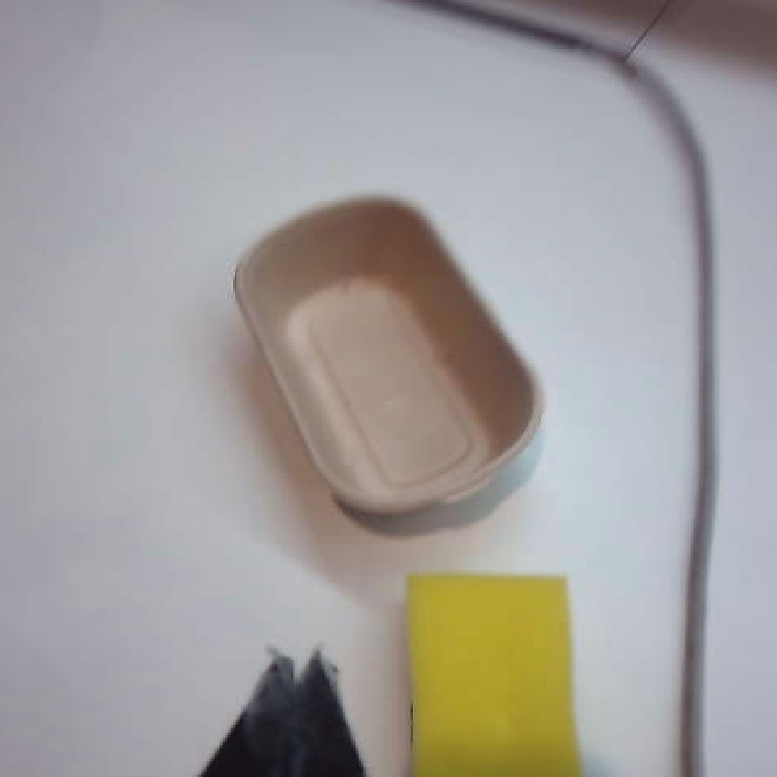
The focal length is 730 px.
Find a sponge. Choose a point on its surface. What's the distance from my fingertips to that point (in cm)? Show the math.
Where the fingertips would meet: at (293, 672), depth ≈ 9.6 cm
Sponge: at (489, 677), depth ≈ 28.9 cm
Ahead = object depth - fingertip depth = 28.9 - 9.6 = 19.3 cm
Right of the fingertips ≈ 5.9 cm
Down from the fingertips ≈ 7.7 cm
Straight-line distance = √(ahead² + right² + down²) = √(19.3² + 5.9² + 7.7²) = 21.6 cm
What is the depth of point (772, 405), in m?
0.37
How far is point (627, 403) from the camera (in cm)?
38.2
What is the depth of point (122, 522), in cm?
38.5
